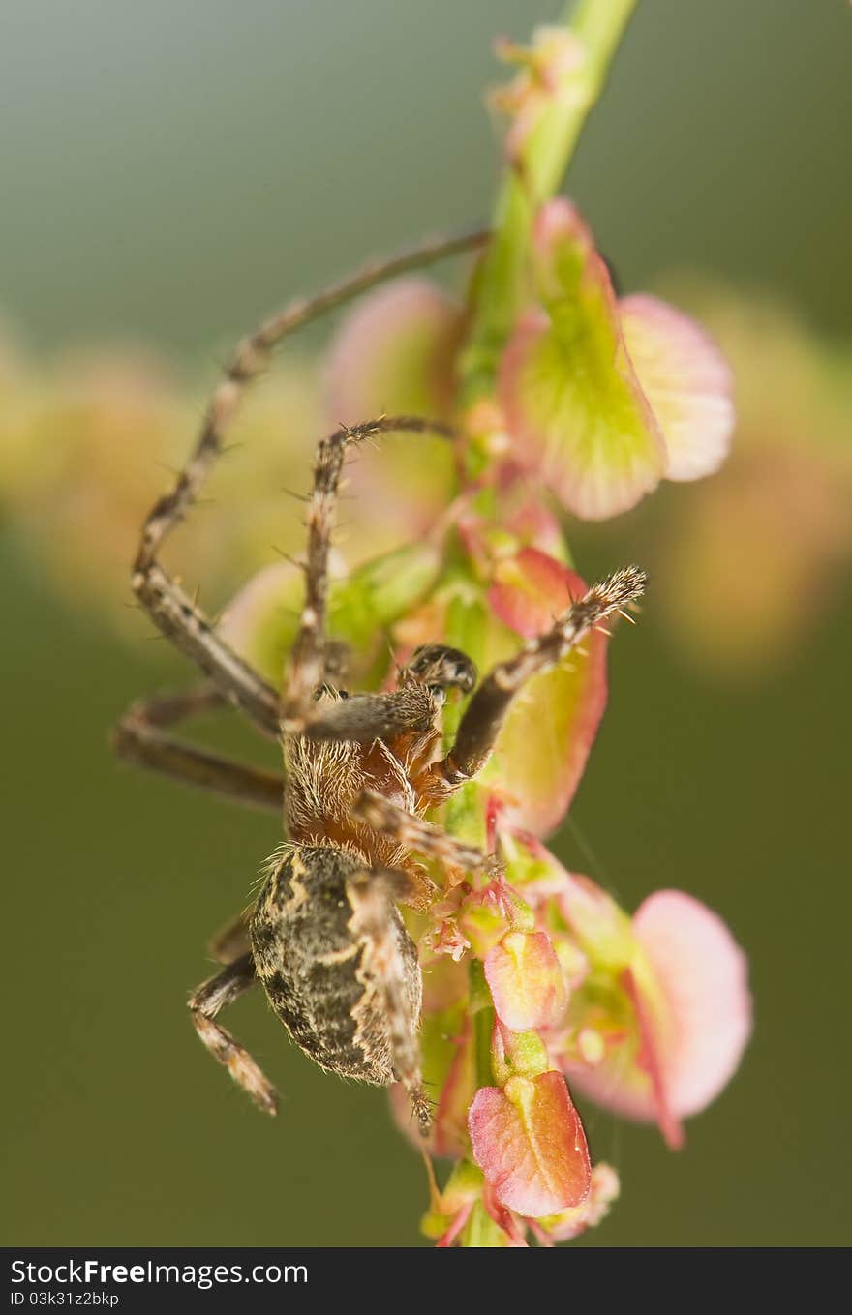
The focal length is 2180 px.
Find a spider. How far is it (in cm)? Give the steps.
Pixel: (331, 765)
Opposite edges: (325, 292), (345, 1074)
Size in the image = √((345 − 325)² + (1074 − 292)²) = 782 px
Actual size ≈ 1.6 cm
Depth = focal length × actual size / size in the image = 2180 × 1.6 / 782 = 4.5 cm
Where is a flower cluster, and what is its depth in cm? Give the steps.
Pixel: (491, 596)
Opposite edges: (546, 209), (562, 1235)
Size in the image = √((562 − 546)² + (1235 − 209)²) = 1026 px
Actual size ≈ 1.9 cm
Depth = focal length × actual size / size in the image = 2180 × 1.9 / 1026 = 4.0 cm
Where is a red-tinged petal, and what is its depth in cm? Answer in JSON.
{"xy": [579, 381], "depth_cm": 4.1}
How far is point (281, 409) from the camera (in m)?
0.06
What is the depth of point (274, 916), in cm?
4.4
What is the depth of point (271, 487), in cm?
5.6
